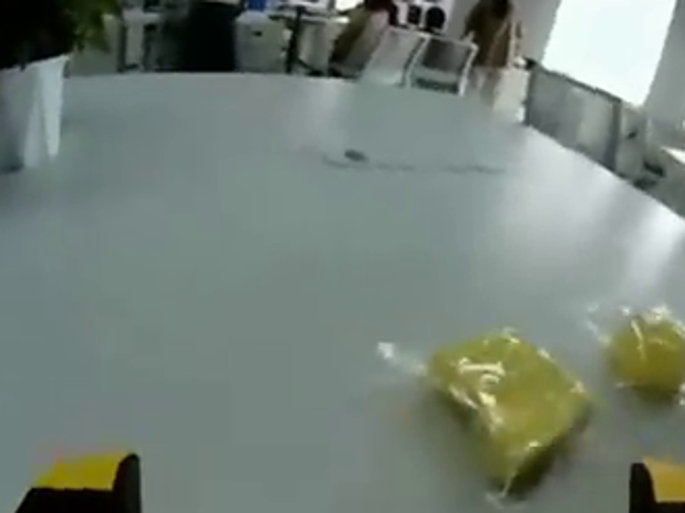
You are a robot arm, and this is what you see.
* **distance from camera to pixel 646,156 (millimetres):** 1684
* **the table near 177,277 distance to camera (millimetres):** 283
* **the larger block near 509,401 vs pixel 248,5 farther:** pixel 248,5
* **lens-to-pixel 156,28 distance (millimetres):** 2680
